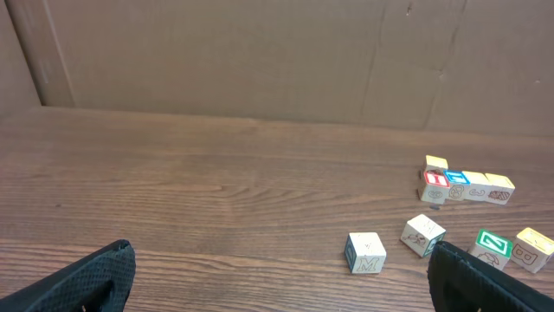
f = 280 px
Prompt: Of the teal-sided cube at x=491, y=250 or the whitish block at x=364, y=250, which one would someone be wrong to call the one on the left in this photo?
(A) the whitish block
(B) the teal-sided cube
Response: (B) the teal-sided cube

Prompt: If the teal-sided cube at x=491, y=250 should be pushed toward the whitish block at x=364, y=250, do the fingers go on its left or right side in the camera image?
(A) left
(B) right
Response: (B) right

